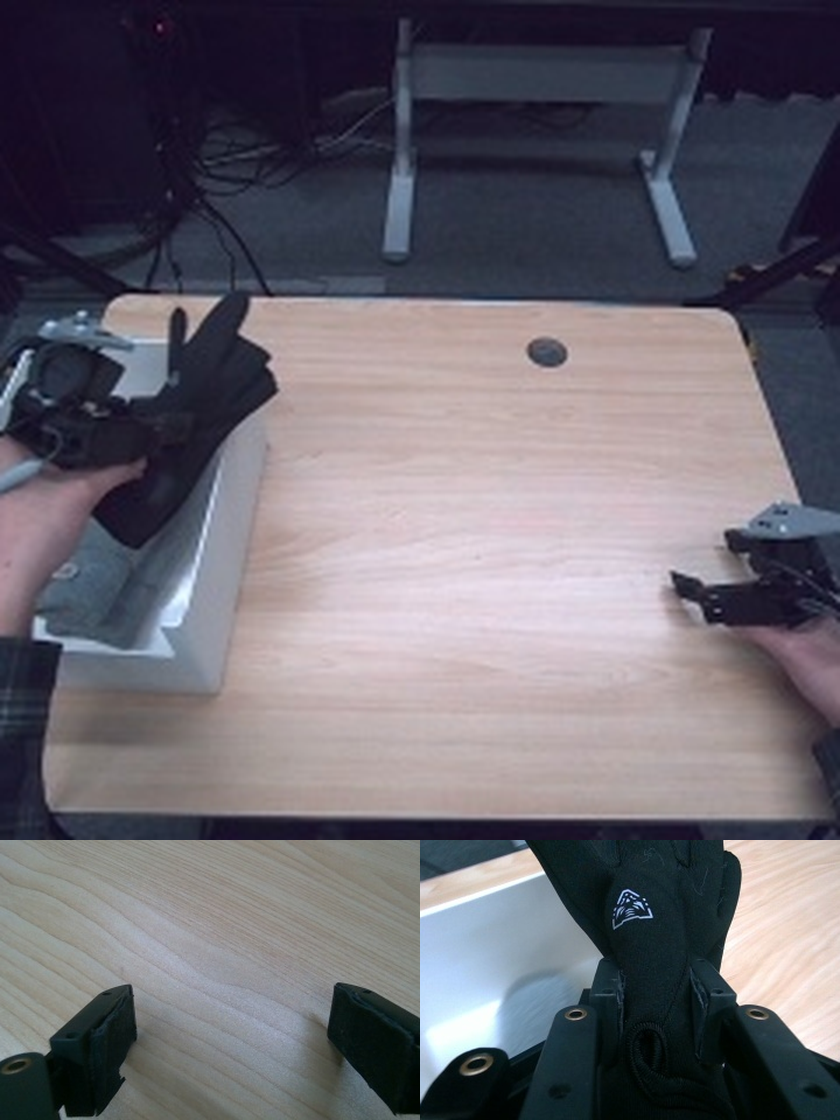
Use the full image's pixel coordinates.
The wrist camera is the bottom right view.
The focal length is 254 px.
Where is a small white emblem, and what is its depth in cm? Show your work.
Location: (632, 909)
Endpoints: (612, 911), (647, 901)
Span in pixels = √((647 − 612)² + (911 − 901)²) = 36 px
Real span ≈ 1.5 cm
Depth = focal length × real span / span in pixels = 254 × 1.5 / 36 = 10.6 cm
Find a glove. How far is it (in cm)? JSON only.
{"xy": [662, 950], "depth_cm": 9.8}
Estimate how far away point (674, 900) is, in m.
0.110
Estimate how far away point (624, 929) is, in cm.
10.1
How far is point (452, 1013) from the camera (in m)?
0.259
